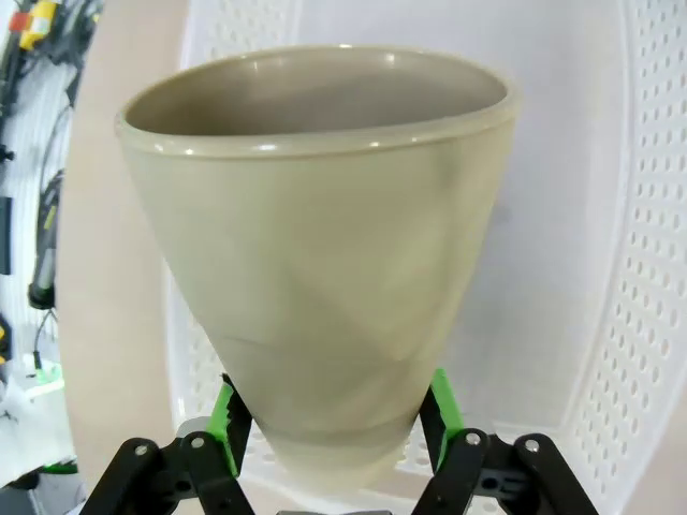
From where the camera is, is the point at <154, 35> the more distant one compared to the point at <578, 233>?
Yes.
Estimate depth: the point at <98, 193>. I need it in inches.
About 10.4in.
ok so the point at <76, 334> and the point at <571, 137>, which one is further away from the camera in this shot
The point at <76, 334>.
